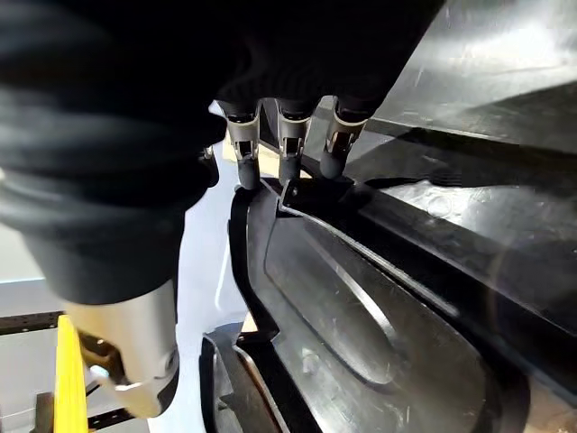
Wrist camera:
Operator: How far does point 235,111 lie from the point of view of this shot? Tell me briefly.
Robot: The distance from the camera to point 235,111 is 13.0 centimetres.
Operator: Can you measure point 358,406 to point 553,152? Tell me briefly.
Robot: Straight-line distance, point 358,406 to point 553,152: 17.1 centimetres.
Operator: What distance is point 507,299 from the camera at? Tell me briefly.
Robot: Seen from the camera, point 507,299 lies at a depth of 12.0 centimetres.
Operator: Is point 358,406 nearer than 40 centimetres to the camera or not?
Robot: Yes
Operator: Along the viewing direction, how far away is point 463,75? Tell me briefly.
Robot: Looking through the camera, point 463,75 is about 12.5 centimetres away.
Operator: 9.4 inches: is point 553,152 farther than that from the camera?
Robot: No
